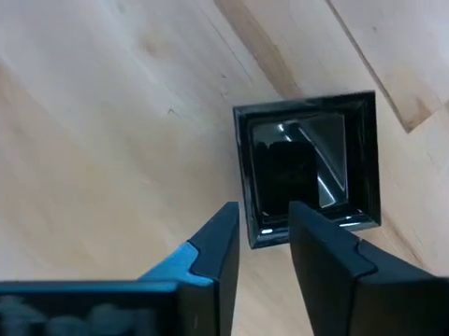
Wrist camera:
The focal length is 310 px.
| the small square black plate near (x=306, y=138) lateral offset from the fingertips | right: 2.0 centimeters |
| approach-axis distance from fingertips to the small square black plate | 4.4 centimeters |
